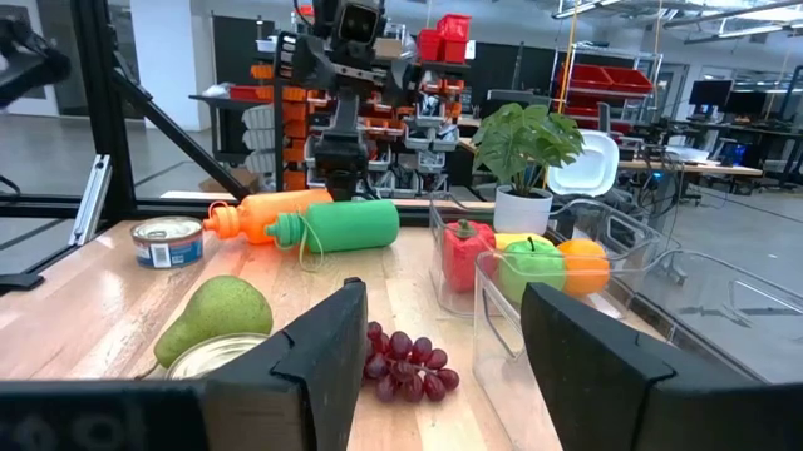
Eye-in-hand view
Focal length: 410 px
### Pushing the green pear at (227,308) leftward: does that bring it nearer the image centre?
No

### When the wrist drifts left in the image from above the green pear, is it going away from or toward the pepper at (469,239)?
Away from

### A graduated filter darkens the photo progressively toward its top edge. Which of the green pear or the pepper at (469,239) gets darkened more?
The pepper

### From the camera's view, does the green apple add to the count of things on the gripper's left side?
No

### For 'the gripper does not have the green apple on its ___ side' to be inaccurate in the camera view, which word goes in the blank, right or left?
Right

